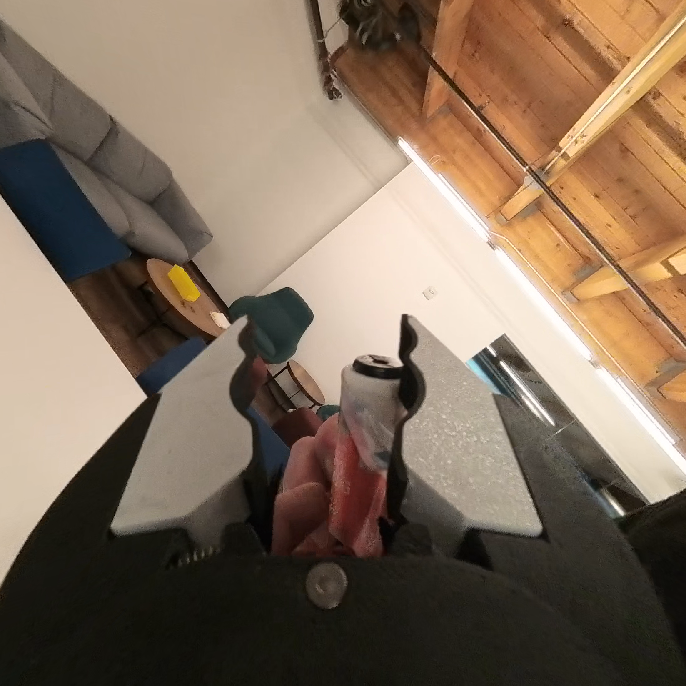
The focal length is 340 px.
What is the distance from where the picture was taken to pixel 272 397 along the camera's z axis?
3672 mm

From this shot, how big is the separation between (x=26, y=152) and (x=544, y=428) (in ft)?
14.472

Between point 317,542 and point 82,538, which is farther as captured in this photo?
point 317,542

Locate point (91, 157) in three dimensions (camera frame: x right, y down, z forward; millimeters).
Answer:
(-1999, -1469, 2621)

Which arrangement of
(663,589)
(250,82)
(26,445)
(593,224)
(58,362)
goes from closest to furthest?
(663,589) → (26,445) → (58,362) → (593,224) → (250,82)

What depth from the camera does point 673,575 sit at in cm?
23.7

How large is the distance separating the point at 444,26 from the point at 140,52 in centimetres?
236.9

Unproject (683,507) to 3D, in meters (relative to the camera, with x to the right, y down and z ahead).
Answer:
(0.277, 0.135, 0.282)

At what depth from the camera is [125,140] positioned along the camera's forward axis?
2.754 m

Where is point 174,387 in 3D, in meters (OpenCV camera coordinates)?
(-0.047, 0.013, 0.091)

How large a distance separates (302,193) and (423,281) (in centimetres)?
190.3

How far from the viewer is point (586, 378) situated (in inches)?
140.43

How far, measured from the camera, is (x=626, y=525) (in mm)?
317

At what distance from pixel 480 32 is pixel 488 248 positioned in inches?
71.24

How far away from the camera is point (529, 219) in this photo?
12.039ft

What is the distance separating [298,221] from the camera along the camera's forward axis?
4247mm

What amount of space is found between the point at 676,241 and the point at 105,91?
4.473m

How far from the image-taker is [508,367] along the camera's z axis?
378.0 centimetres

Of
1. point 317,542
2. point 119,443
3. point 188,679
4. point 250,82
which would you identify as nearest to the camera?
point 188,679

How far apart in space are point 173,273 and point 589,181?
11.385 ft

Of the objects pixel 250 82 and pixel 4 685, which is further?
pixel 250 82

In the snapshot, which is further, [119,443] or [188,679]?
[119,443]

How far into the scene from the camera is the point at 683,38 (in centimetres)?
154.1
